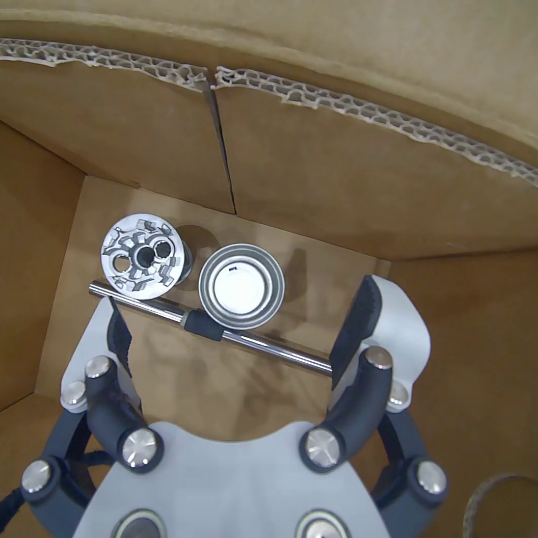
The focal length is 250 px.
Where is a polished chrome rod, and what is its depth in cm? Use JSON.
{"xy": [276, 349], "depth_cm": 20.5}
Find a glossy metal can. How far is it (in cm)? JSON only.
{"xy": [241, 293], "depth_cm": 11.2}
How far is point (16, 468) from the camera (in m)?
0.155
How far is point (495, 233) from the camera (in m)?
0.099
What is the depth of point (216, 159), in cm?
11.7
